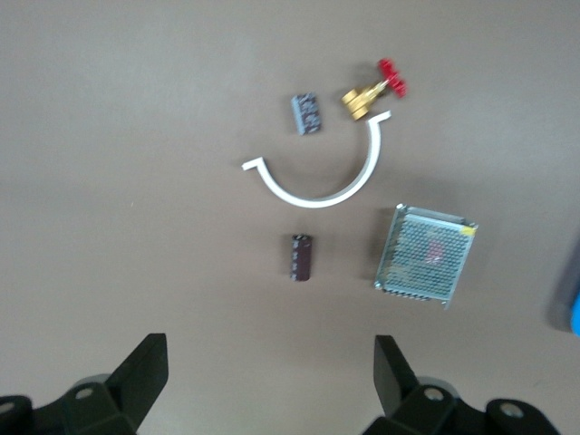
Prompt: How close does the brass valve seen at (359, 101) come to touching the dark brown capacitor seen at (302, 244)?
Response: approximately 166 mm

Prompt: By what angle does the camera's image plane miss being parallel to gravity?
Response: approximately 75 degrees

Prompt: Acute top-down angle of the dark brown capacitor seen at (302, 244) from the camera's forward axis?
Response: approximately 6 degrees

